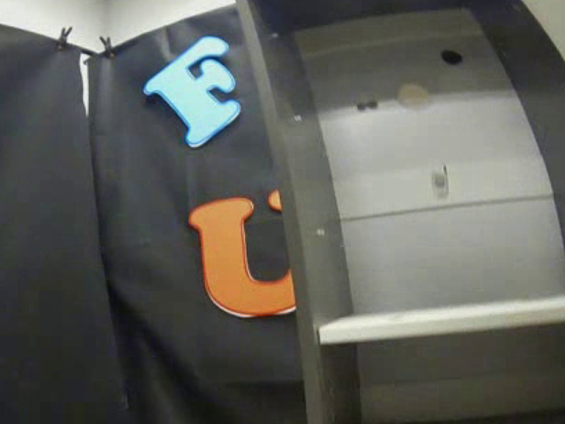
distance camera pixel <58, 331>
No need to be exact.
86 cm or so.
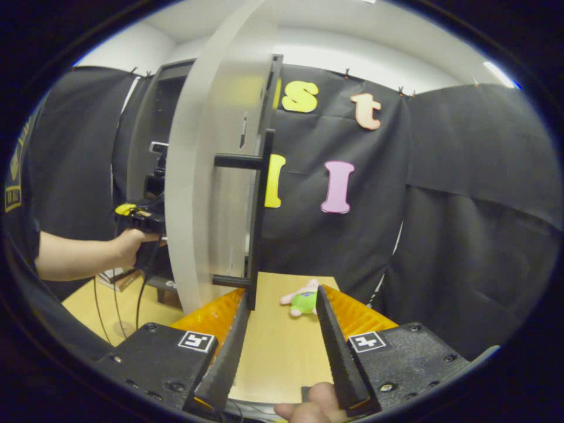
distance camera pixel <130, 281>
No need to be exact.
51 cm or so.
